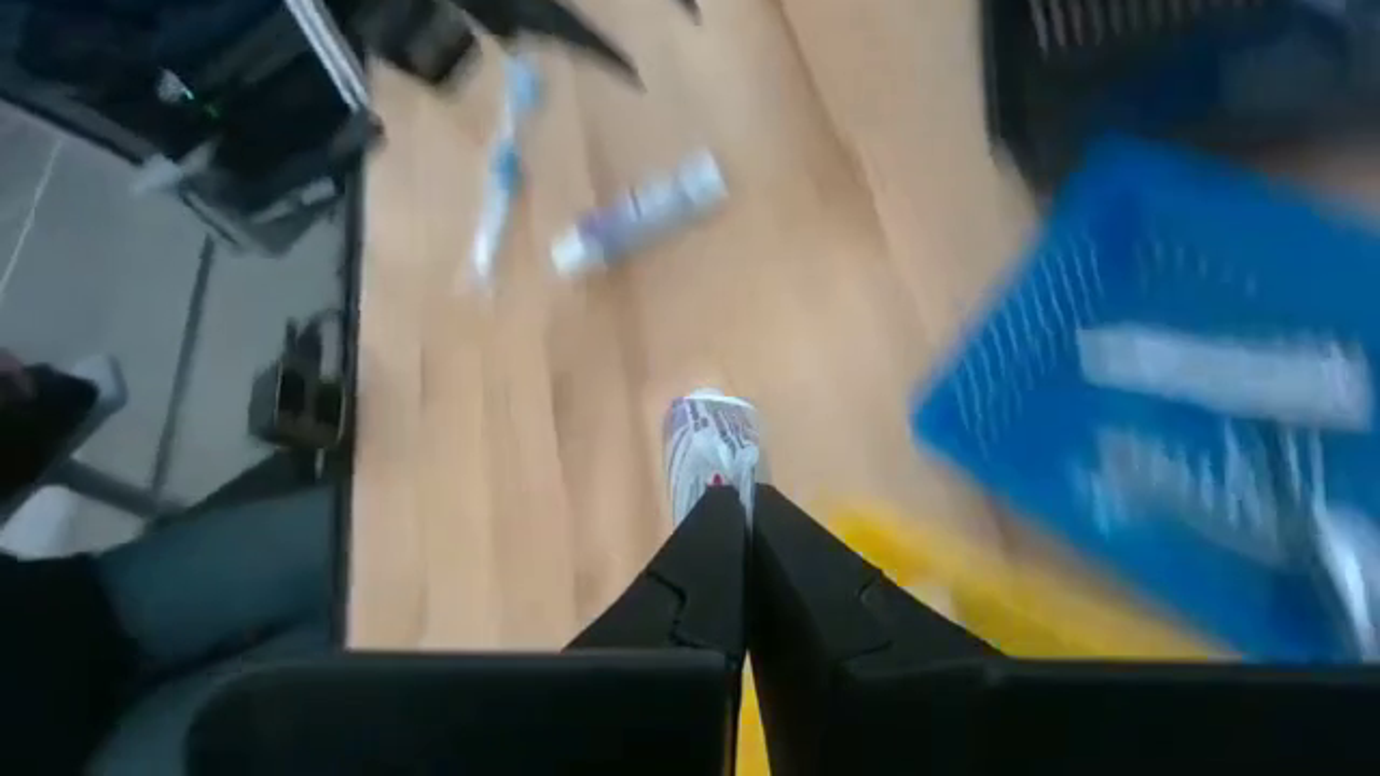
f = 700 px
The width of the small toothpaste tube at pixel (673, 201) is 0.028 m.
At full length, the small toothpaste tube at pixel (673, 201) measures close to 0.108 m.
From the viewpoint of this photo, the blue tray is 0.225 m away.
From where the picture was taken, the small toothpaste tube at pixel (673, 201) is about 0.369 m away.
